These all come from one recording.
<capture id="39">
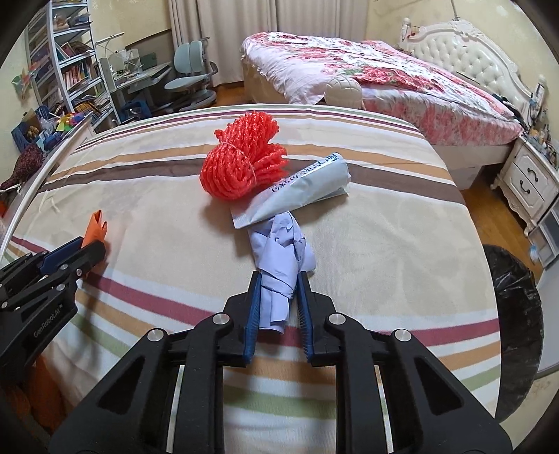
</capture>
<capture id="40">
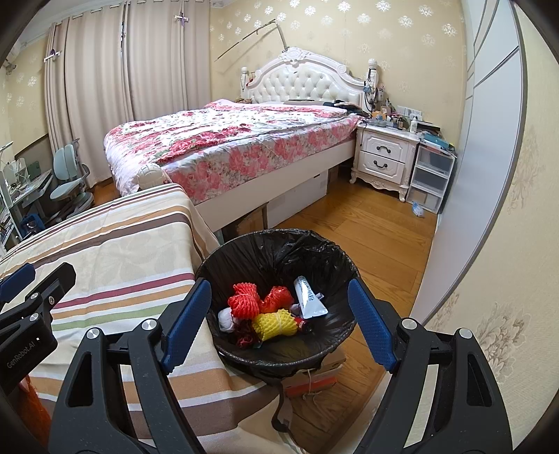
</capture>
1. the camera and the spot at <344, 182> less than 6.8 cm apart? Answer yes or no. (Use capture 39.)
No
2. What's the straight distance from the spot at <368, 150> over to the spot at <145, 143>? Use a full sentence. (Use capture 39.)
Measured point to point, the spot at <368, 150> and the spot at <145, 143> are 31.0 cm apart.
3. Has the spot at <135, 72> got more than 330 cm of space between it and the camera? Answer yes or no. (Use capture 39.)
No
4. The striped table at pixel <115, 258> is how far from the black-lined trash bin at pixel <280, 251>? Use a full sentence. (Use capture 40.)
The distance separating the black-lined trash bin at pixel <280, 251> and the striped table at pixel <115, 258> is roughly 29.6 cm.
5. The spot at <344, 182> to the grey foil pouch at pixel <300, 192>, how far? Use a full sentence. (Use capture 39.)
The real-world distance between the spot at <344, 182> and the grey foil pouch at pixel <300, 192> is approximately 3.7 cm.
